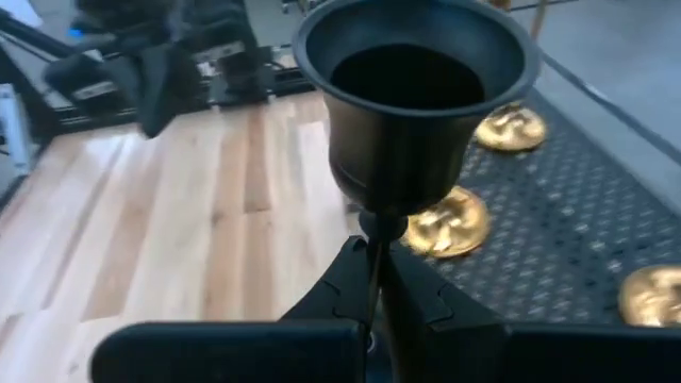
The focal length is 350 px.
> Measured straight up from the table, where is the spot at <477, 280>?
13.8 cm
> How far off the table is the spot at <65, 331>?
0.0 cm
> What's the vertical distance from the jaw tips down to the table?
24.6 cm
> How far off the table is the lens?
33.9 cm
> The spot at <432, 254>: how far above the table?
13.8 cm
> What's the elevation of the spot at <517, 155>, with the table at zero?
13.7 cm
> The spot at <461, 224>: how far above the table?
14.3 cm
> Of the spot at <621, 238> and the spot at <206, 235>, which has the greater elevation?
The spot at <621, 238>
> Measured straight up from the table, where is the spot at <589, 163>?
13.8 cm
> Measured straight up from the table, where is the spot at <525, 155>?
13.7 cm
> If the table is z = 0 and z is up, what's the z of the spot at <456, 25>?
30.5 cm
